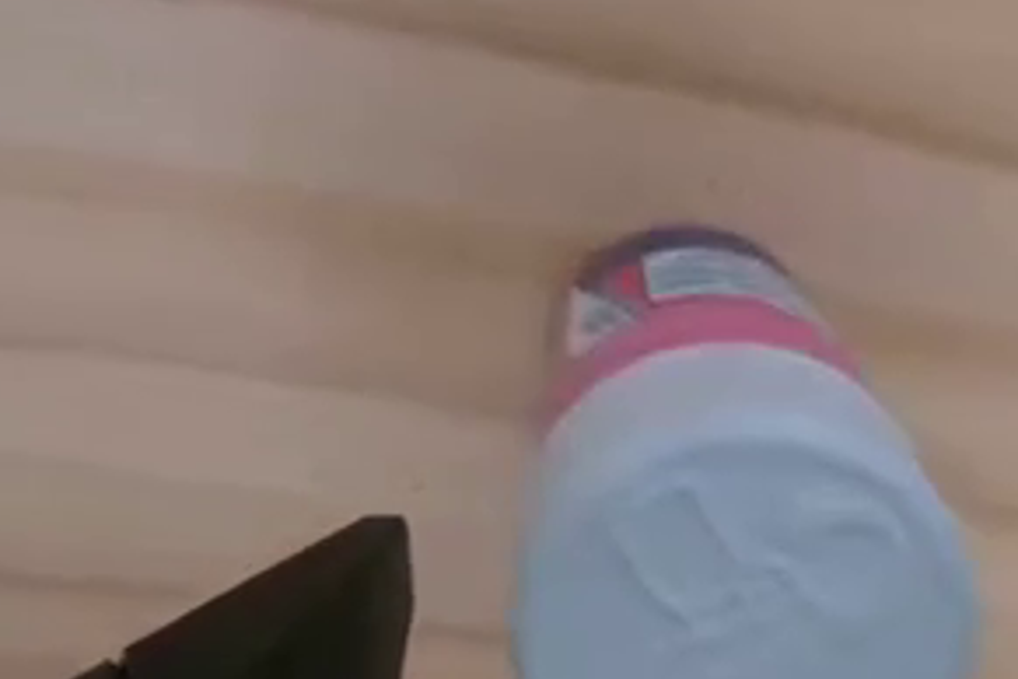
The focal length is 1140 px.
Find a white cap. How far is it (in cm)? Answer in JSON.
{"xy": [743, 586], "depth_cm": 9.8}
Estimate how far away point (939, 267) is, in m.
0.17
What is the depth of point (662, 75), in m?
0.16
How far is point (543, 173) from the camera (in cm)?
16.7
